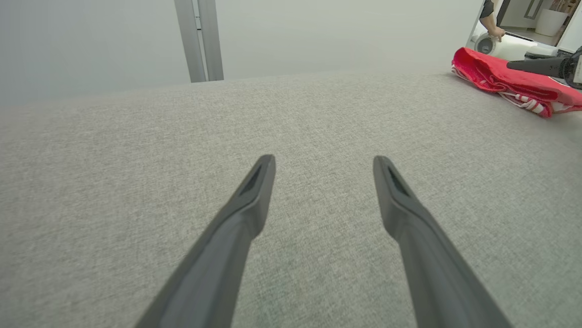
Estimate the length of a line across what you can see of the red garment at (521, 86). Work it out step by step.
True size ≈ 19.2 cm
Opposite edges: (454, 57), (576, 110)
Size in pixels = √((576 - 454)² + (110 - 57)²) = 133 px
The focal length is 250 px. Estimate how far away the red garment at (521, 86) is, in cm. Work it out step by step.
Distance from the camera = focal length · true size / size in pixels = 250 · 19.2 / 133 = 36.1 cm
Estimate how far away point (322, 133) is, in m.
0.227
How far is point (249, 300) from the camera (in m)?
0.112
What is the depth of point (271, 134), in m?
0.217
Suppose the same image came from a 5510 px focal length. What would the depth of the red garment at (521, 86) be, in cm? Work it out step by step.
Distance from the camera = focal length · true size / size in pixels = 5510 · 19.2 / 133 = 795.4 cm
